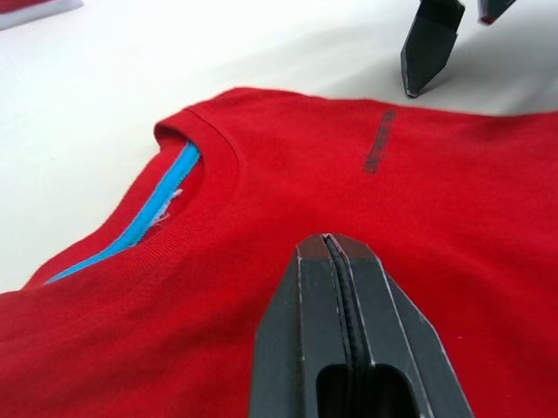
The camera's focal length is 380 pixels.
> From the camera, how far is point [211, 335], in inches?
4.1 inches.
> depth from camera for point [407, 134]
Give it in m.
0.176 meters.
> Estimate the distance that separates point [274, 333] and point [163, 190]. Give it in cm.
12.0 centimeters.
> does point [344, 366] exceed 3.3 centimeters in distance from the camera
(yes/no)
Yes.
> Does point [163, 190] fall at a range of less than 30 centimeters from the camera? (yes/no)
Yes.
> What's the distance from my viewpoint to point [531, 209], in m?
0.130 meters.
